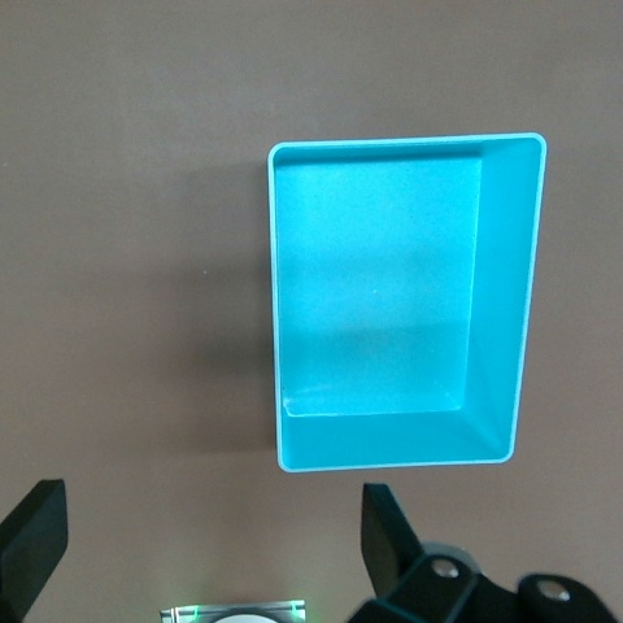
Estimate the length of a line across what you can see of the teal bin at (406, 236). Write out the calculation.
Actual size ≈ 25.6 cm
Edge pixels: (274, 306), (529, 298)
Apparent size = √((529 - 274)² + (306 - 298)²) = 255 px
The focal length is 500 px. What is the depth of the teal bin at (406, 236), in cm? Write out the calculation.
Distance from the camera = focal length · actual size / apparent size = 500 · 25.6 / 255 = 50.2 cm
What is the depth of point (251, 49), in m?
0.50
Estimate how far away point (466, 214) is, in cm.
54.1
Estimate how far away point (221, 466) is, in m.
0.62
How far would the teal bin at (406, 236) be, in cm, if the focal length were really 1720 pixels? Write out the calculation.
Distance from the camera = focal length · actual size / apparent size = 1720 · 25.6 / 255 = 172.7 cm
